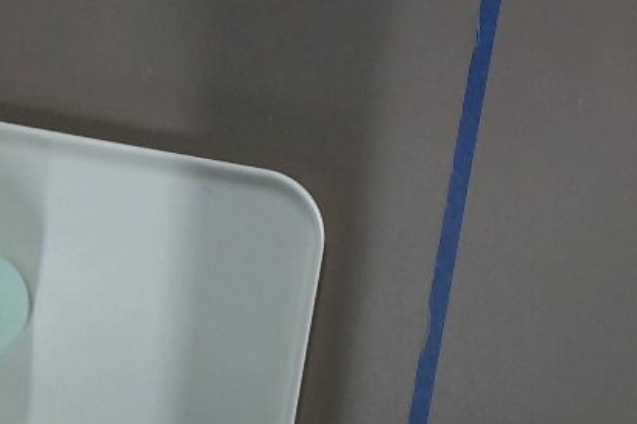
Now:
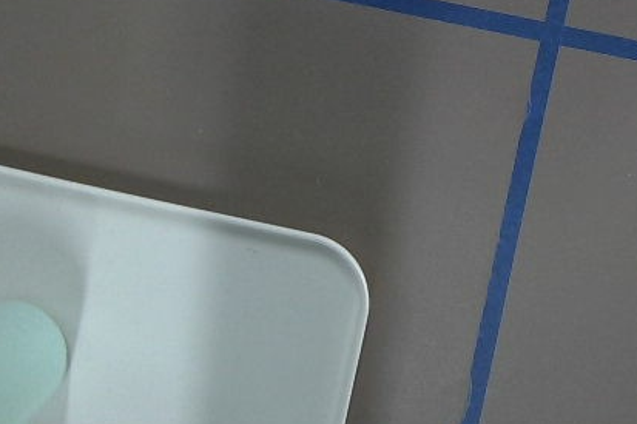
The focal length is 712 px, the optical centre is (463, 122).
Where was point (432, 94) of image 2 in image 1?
[381, 26]
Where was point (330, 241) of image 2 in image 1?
[285, 177]
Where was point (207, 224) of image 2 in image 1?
[162, 164]
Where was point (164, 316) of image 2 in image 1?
[123, 257]
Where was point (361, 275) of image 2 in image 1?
[316, 210]
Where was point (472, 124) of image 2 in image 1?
[422, 54]
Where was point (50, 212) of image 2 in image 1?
[3, 158]
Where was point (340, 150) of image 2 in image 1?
[290, 85]
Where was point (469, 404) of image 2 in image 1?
[430, 333]
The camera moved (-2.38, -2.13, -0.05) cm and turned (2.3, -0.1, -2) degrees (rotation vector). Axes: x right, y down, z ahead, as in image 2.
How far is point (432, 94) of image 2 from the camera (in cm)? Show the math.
Same point in image 1: (381, 26)
Lens distortion: small
Without the rotation = (381, 26) rotated by (-2.3, 0.1, 2) degrees = (386, 52)
Parallax in x = 386 − 432 = -46 px
Pixels from centre = 386 − 463 = -77 px
Depth = (focal length × move right − pixels from centre × move ahead) / parallax = (712 × (-2.38) − (-77) × (-0.05)) / (-46) = (-1694.56 − 3.85) / (-46) = -1698.41 / (-46) = 36.9 cm
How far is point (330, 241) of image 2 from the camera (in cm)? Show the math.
Same point in image 1: (285, 177)
Lens distortion: small
Without the rotation = (285, 177) rotated by (-2.3, 0.1, 2) degrees = (283, 200)
Parallax in x = 283 − 330 = -47 px
Pixels from centre = 283 − 463 = -180 px
Depth = (focal length × move right − pixels from centre × move ahead) / parallax = (712 × (-2.38) − (-180) × (-0.05)) / (-47) = (-1694.56 − 9) / (-47) = -1703.56 / (-47) = 36.2 cm
